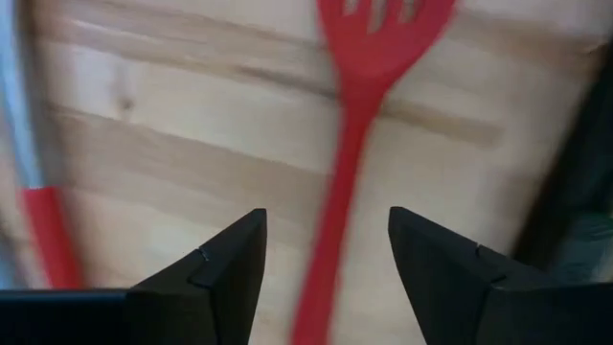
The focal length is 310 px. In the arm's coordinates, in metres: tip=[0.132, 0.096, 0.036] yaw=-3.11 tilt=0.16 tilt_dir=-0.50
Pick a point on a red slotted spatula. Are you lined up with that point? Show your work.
Red slotted spatula: pixel (359, 106)
Where the gripper would land: (339, 183)
Gap right in the image ≈ 0.007 m
Gap up in the image ≈ 0.037 m
Image right, in the arm's axes = (cos(yaw), sin(yaw)) = (cos(-3.11), sin(-3.11)) = (-1.000, -0.032)
Image up, in the arm's axes = (-sin(yaw), cos(yaw)) = (0.032, -1.000)
Move = gap right × image right + gap up × image up = 0.007 × (-1.000, -0.032) + 0.037 × (0.032, -1.000) = (-0.006, -0.037) m
New position = tip + move = (0.132, 0.096) + (-0.006, -0.037) = (0.126, 0.059) m
Length of the move = √((-0.006)² + (-0.037)²) = 0.037 m
Lined up (within 0.02 m)? 0.037 ≥ 0.02, so no
